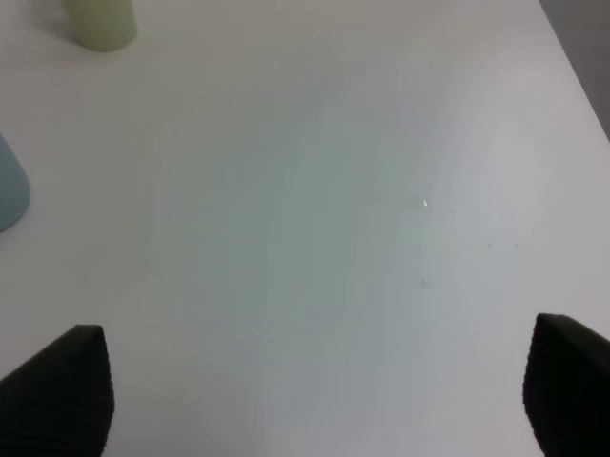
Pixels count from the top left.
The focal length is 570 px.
3D distance between the bare table at x=315, y=190 and the spot at x=22, y=175 = 21.6 cm
deeper object, the spot at x=280, y=410 vs the bare table at x=315, y=190 = the bare table at x=315, y=190
the spot at x=461, y=36 camera range = 55.0 cm
camera range to the spot at x=309, y=29 = 56.1 cm
the spot at x=281, y=421 range from camera = 33.4 cm
dist the spot at x=415, y=366 to the spot at x=339, y=222 = 11.9 cm
